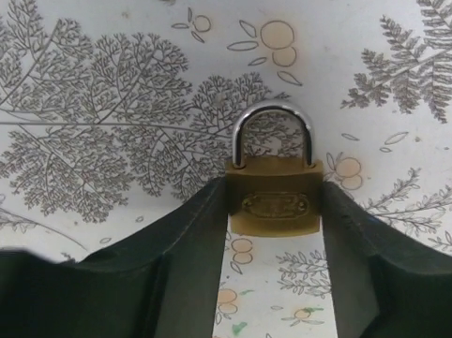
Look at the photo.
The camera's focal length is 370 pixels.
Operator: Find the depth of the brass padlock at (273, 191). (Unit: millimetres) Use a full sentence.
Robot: In camera coordinates, the brass padlock at (273, 191) has a depth of 136 millimetres.
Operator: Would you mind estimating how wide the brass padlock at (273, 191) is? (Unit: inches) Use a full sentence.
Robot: In reality, the brass padlock at (273, 191) is 1.4 inches wide.
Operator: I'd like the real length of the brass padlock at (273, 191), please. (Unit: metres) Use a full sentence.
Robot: Tip to tip, the brass padlock at (273, 191) measures about 0.053 metres.
